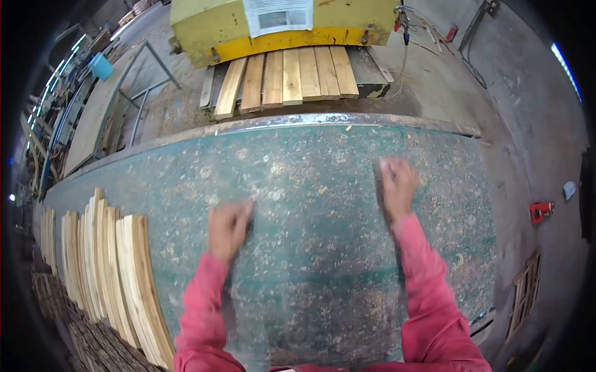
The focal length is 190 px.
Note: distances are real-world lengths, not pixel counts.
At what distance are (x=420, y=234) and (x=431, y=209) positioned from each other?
0.159 metres

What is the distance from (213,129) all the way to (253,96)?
5.90 inches

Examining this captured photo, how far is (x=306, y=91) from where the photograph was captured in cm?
49.5

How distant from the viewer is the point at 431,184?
17.87 inches

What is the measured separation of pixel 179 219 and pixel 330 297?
0.429m

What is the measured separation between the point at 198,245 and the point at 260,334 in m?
0.272

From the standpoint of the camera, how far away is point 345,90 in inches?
19.54

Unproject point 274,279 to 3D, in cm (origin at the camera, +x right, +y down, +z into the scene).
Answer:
(-6.7, 19.4, 40.2)

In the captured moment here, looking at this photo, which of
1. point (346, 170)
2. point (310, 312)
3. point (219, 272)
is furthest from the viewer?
point (346, 170)

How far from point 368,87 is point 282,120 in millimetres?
332

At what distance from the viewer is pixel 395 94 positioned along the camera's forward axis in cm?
139.6

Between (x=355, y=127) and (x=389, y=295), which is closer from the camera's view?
(x=389, y=295)

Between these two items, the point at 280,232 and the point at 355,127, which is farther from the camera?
the point at 355,127

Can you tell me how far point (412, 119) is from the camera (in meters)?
0.498

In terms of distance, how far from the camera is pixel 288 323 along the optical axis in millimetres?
376

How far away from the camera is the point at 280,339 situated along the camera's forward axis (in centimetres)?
36.5

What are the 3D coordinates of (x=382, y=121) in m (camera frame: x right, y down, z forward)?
(0.232, -0.214, 0.500)

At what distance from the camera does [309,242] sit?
426mm

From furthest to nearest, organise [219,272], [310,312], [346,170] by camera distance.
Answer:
[346,170], [310,312], [219,272]

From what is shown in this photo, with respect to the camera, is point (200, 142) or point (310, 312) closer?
point (310, 312)

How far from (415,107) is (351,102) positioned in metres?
0.616

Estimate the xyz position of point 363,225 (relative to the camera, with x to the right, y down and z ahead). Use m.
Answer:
(0.141, 0.074, 0.434)

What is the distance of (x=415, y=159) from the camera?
470 mm
